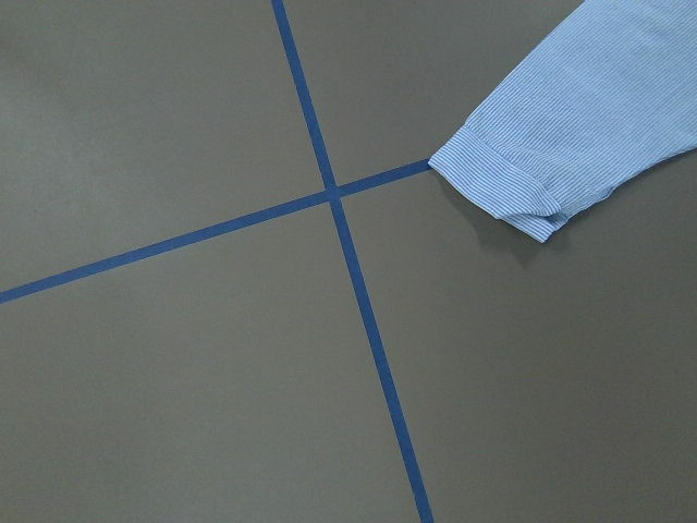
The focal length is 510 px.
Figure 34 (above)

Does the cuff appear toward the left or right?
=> right
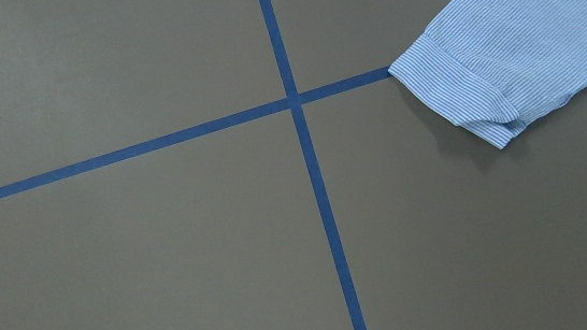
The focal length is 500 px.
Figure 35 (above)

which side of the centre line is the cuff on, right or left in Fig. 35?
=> right
